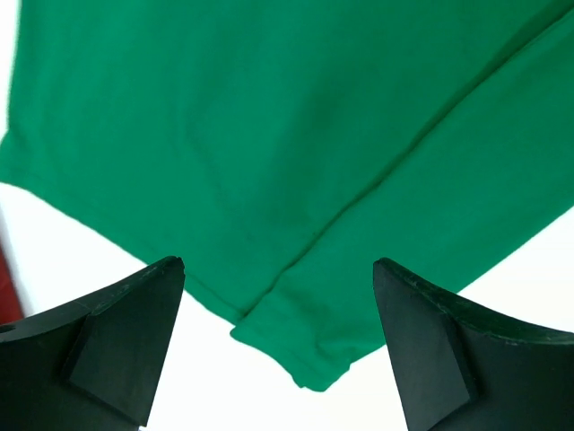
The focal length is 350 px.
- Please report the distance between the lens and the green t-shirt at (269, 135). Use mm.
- 218 millimetres
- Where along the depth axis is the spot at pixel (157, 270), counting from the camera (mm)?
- 123 millimetres
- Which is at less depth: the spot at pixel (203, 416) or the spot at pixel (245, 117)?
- The spot at pixel (245, 117)
